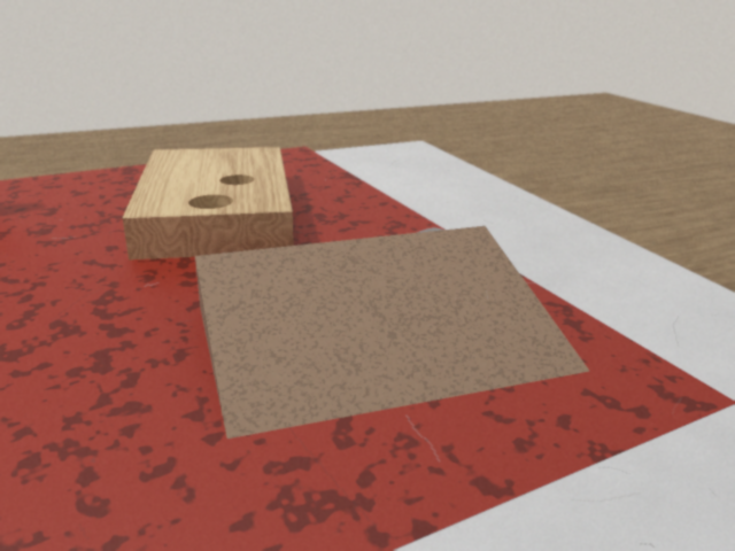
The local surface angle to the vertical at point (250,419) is 75 deg.
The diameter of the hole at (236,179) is 1.9 cm.
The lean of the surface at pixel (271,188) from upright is 90 deg.
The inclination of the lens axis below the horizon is 26 deg.
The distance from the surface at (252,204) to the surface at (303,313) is 10.0 cm.
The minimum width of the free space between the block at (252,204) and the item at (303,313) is 4.7 cm.
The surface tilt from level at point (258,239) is 90 deg.
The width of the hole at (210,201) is 2.2 cm.
